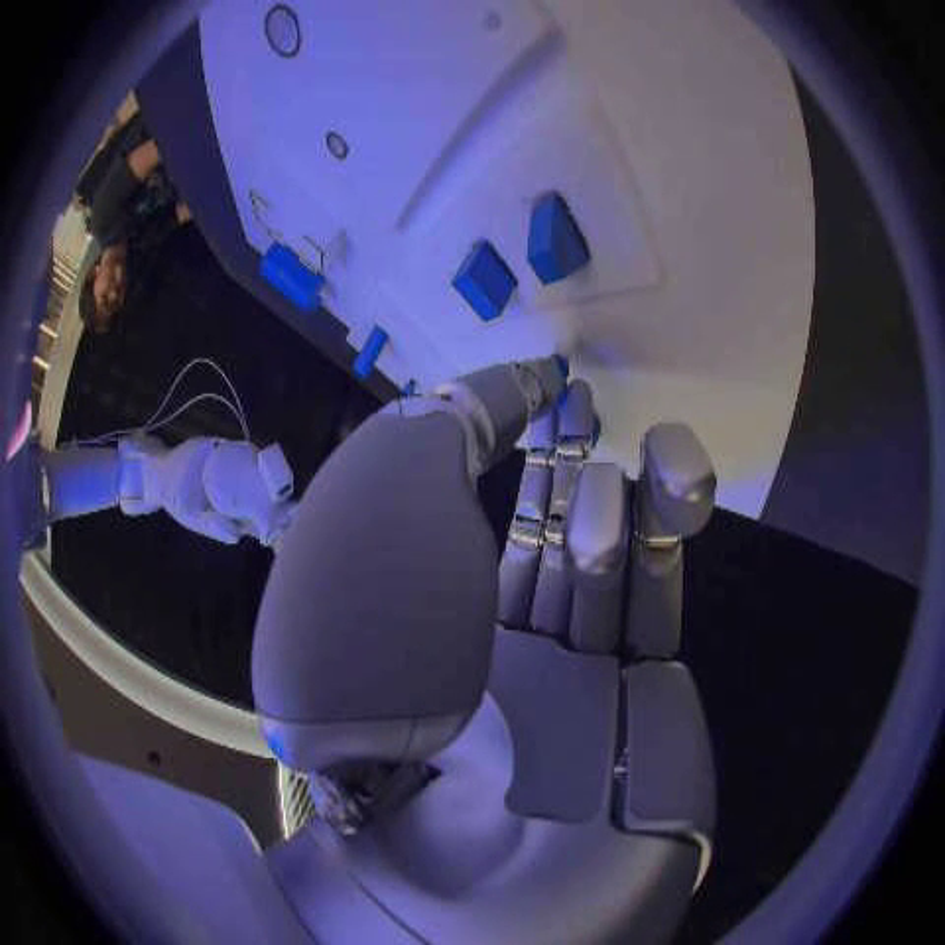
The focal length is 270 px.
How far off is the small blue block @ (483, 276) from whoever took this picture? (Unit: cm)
It's 9.8 cm away.
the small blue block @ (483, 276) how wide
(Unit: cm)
Looks like 2.3 cm.
